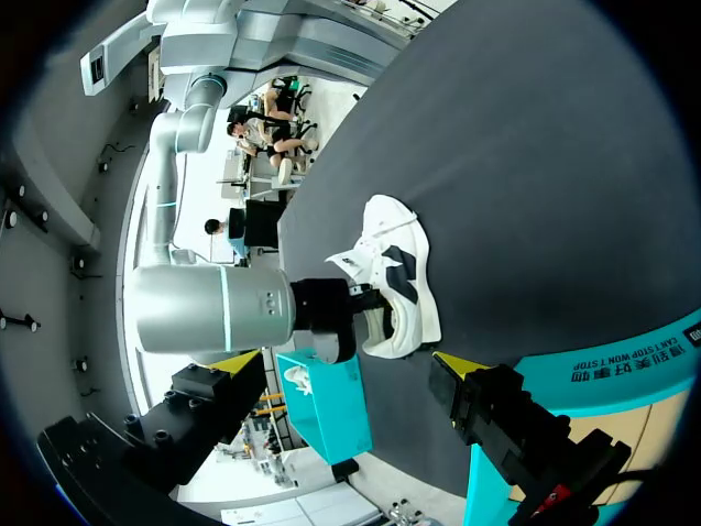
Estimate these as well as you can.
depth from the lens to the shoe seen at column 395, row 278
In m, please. The depth is 0.343 m.
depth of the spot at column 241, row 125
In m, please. The depth is 2.442 m.
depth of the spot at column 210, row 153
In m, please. The depth is 3.251 m.
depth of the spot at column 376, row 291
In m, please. The depth is 0.300 m.
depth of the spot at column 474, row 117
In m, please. The depth is 0.270 m.
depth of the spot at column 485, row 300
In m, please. The depth is 0.284 m.
